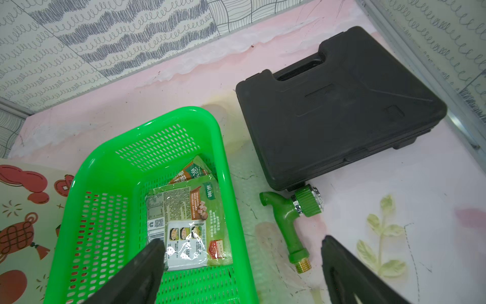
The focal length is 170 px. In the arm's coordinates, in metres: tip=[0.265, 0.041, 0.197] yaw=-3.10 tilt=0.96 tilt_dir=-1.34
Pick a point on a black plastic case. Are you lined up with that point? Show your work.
Black plastic case: at (341, 105)
Spot straight below the gripper: (274, 243)
Gap right in the image ≈ 0.113 m
Gap up in the image ≈ 0.158 m
Image right, in the arm's axes = (cos(yaw), sin(yaw)) = (cos(-3.10), sin(-3.10)) = (-0.999, -0.042)
Image up, in the arm's axes = (-sin(yaw), cos(yaw)) = (0.042, -0.999)
Move = gap right · image right + gap up · image up = 0.113 · (-0.999, -0.042) + 0.158 · (0.042, -0.999) = (-0.106, -0.163) m
New position = tip + move = (0.265, 0.041) + (-0.106, -0.163) = (0.159, -0.122) m
Distance to move = √((-0.106)² + (-0.163)²) = 0.194 m
Lined up (within 0.02 m)? 0.194 ≥ 0.02, so no
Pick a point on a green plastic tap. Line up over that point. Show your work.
Green plastic tap: at (286, 212)
Spot straight below the gripper: (274, 243)
Gap right in the image ≈ 0.022 m
Gap up in the image ≈ 0.035 m
Image right, in the arm's axes = (cos(yaw), sin(yaw)) = (cos(-3.10), sin(-3.10)) = (-0.999, -0.042)
Image up, in the arm's axes = (-sin(yaw), cos(yaw)) = (0.042, -0.999)
Move = gap right · image right + gap up · image up = 0.022 · (-0.999, -0.042) + 0.035 · (0.042, -0.999) = (-0.021, -0.036) m
New position = tip + move = (0.265, 0.041) + (-0.021, -0.036) = (0.244, 0.005) m
Distance to move = √((-0.021)² + (-0.036)²) = 0.042 m
Lined up to begin with (within 0.02 m)? 0.042 ≥ 0.02, so no
